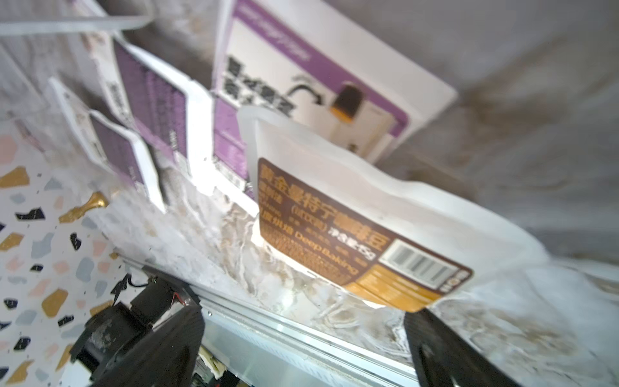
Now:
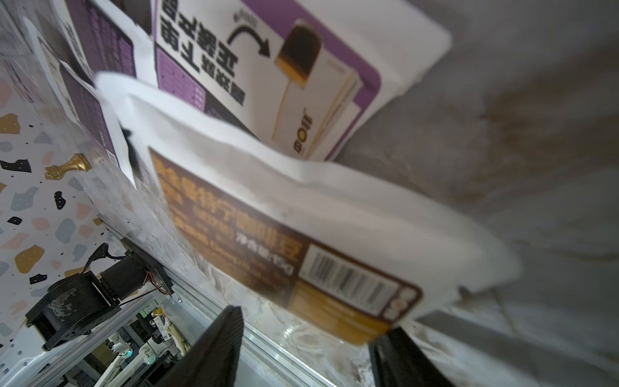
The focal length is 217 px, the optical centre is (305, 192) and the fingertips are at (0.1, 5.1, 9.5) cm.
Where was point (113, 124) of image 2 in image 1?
[144, 158]
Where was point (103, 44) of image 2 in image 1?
[155, 97]
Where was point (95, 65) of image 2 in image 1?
[140, 113]
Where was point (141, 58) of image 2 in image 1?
[195, 106]
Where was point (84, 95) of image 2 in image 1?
[115, 138]
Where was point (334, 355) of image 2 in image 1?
[369, 323]
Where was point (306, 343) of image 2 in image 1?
[342, 319]
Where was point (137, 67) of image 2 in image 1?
[188, 112]
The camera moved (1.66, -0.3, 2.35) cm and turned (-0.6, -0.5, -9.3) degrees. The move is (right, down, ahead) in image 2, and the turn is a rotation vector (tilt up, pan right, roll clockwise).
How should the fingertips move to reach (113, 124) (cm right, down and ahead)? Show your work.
Same point in image 1: (144, 158)
Lens distortion: small
Corrected for the turn = (144, 158) rotated by (0.6, 0.5, 9.3) degrees = (154, 131)
Parallax in x = 154 - 113 = 41 px
Pixels from centre = 154 - 305 = -151 px
Depth = (focal length * move right - pixels from centre * move ahead) / parallax = (217 * 1.66 - (-151) * 2.35) / 41 = (360.22 - (-354.85)) / 41 = 715.07 / 41 = 17.4 cm
Right of the camera ≈ -15.4 cm
Down from the camera ≈ -5.1 cm
From the fingertips = (right, down, depth) - fingertips = (-15.4, -5.1, 17.4) - (0.1, 5.1, 9.5) = (-15.5, -10.2, 7.9) cm
Between the fingers? no
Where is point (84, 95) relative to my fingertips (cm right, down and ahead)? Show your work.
Same point in image 1: (115, 138)
Lens distortion: small
Corrected for the turn = (115, 138) rotated by (0.6, 0.5, 9.3) degrees = (129, 106)
Parallax in x = 129 - 84 = 45 px
Pixels from centre = 129 - 305 = -176 px
Depth = (focal length * move right - pixels from centre * move ahead) / parallax = (217 * 1.66 - (-176) * 2.35) / 45 = (360.22 - (-413.6)) / 45 = 773.82 / 45 = 17.2 cm
Right of the camera ≈ -17.5 cm
Down from the camera ≈ -7.1 cm
From the fingertips = (right, down, depth) - fingertips = (-17.5, -7.1, 17.2) - (0.1, 5.1, 9.5) = (-17.6, -12.2, 7.7) cm
Between the fingers? no
